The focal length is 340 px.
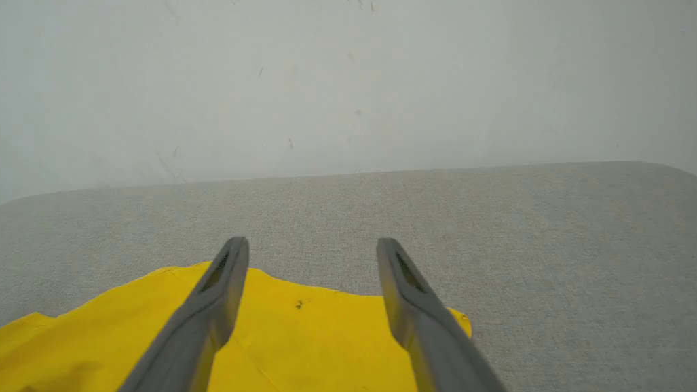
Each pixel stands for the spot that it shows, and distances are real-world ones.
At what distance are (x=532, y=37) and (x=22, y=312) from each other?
2.301 feet

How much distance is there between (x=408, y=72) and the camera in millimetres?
538

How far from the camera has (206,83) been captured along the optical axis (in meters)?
0.546

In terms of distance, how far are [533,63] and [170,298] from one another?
578mm

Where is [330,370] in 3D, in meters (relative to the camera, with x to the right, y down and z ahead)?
(-0.012, 0.113, 0.214)

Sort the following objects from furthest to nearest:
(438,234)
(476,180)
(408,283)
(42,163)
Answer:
(42,163) > (476,180) > (438,234) > (408,283)

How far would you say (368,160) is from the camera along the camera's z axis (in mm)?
627

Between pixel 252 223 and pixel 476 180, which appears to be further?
pixel 476 180

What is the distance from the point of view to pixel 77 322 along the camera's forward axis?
0.745 feet

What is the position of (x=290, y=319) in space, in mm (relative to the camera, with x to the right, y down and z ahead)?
(-44, 94, 250)

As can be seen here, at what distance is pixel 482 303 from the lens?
0.265 metres

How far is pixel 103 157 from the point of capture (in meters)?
0.630

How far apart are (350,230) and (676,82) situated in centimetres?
57.9

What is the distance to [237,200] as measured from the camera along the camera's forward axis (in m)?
0.421

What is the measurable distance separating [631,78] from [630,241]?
355 mm

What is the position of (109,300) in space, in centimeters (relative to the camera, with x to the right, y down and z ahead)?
(-19.2, 8.5, 24.8)

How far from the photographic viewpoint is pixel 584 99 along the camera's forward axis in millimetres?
563

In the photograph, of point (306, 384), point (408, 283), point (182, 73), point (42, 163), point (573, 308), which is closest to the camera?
point (408, 283)

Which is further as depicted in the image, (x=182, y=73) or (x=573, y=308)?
(x=182, y=73)

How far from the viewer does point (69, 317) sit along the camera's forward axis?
0.753ft

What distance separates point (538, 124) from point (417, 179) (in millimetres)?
282

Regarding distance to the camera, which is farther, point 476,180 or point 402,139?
point 402,139

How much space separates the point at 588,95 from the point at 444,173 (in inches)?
11.68
